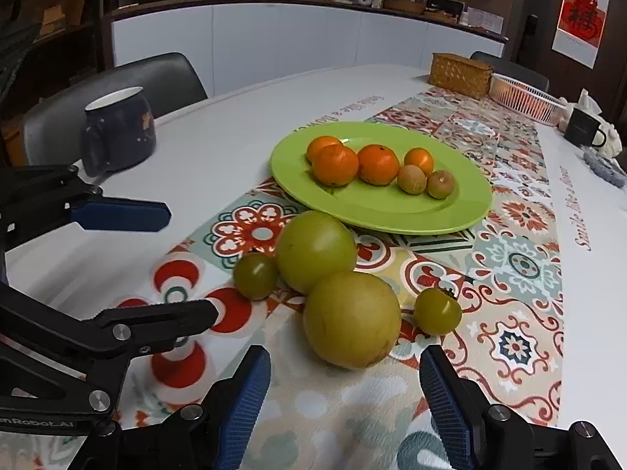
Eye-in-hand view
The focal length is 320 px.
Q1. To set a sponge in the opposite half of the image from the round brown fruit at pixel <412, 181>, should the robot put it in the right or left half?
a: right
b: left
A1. b

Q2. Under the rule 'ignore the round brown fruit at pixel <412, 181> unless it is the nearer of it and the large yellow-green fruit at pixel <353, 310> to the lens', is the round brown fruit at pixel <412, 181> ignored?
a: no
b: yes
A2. b

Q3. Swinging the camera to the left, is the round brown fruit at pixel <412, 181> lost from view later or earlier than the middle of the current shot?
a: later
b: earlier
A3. b

